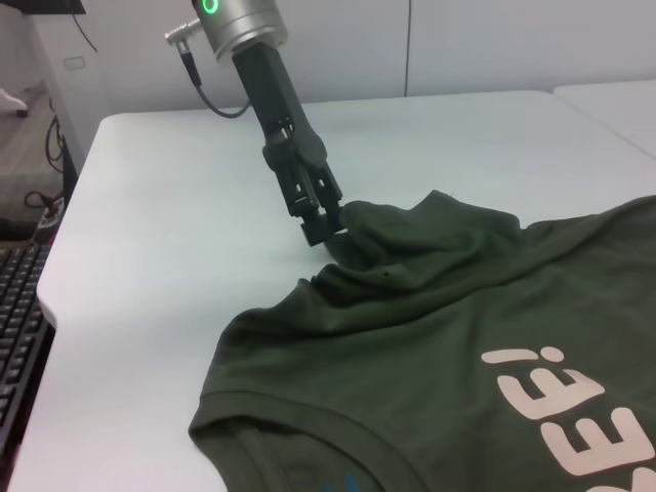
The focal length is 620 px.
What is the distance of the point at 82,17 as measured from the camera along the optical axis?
143.2 cm

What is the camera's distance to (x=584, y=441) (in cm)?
33.7

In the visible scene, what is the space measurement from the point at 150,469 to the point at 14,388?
14.88 inches

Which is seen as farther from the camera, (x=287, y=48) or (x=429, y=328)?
(x=287, y=48)

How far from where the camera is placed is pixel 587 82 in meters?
0.89

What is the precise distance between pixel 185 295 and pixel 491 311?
0.717 ft

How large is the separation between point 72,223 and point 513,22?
0.60 m

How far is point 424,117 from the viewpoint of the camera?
0.78 m

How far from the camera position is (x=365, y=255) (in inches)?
18.94

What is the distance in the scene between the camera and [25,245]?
5.944ft

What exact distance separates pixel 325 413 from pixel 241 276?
6.29 inches

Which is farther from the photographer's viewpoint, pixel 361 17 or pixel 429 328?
pixel 361 17

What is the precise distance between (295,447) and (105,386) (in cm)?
12.7

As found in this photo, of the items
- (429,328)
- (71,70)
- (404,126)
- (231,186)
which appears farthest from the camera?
(71,70)

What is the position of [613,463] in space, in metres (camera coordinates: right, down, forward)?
(0.144, 0.111, 0.323)

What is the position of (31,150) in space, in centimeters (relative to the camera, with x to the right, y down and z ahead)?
(-117.3, -37.9, 242.6)

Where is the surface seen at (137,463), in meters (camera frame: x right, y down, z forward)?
(-0.103, 0.113, 0.328)

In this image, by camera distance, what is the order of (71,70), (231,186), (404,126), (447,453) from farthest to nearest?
(71,70), (404,126), (231,186), (447,453)

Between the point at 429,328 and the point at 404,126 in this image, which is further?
the point at 404,126

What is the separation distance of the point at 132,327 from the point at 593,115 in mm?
618

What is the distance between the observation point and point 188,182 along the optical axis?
2.032ft

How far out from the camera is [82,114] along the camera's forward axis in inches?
60.97

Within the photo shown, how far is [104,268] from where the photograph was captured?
0.49 m
